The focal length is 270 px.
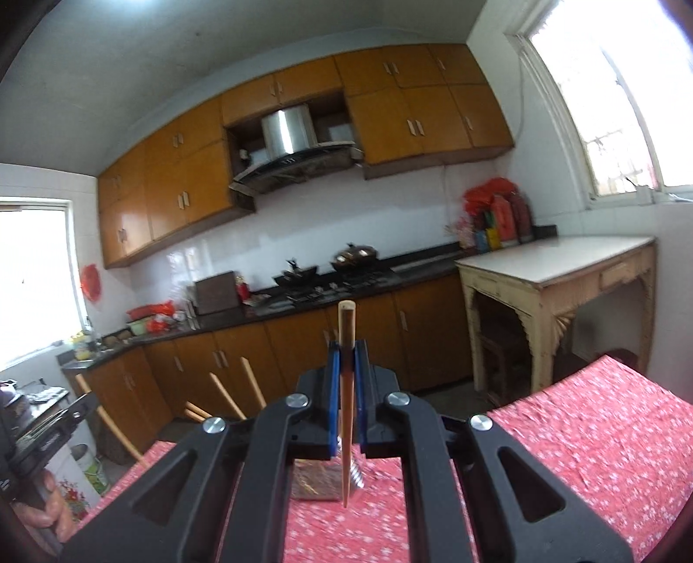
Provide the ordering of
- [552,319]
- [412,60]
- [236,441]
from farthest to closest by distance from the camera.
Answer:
[412,60] > [552,319] > [236,441]

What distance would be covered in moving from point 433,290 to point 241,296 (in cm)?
138.6

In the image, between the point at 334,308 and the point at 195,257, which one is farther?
the point at 195,257

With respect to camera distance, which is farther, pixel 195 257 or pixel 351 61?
pixel 195 257

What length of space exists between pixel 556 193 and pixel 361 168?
4.470ft

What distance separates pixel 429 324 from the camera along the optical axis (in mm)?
1418

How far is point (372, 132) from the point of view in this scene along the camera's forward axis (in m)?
1.48

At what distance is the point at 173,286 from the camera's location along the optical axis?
201.0 centimetres

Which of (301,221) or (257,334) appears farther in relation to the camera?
(301,221)

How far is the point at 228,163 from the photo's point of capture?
1.57 m

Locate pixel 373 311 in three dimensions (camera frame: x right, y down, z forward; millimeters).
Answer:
(142, 159, 1426)

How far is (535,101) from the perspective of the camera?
3.346 ft

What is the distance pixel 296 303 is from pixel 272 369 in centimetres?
42.8

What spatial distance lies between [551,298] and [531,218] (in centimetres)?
130.1

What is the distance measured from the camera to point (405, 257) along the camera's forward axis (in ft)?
6.25

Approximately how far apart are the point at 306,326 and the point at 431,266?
0.83 meters

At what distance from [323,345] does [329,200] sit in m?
1.05

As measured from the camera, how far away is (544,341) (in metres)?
0.61

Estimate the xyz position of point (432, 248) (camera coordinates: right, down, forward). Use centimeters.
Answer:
(62.9, -24.5, 188.8)

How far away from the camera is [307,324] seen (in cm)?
145.5

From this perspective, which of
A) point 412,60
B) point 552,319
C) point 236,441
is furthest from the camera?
point 412,60

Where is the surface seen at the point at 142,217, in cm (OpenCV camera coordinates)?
(-163.2, -51.7, 164.4)

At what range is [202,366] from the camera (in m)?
1.54
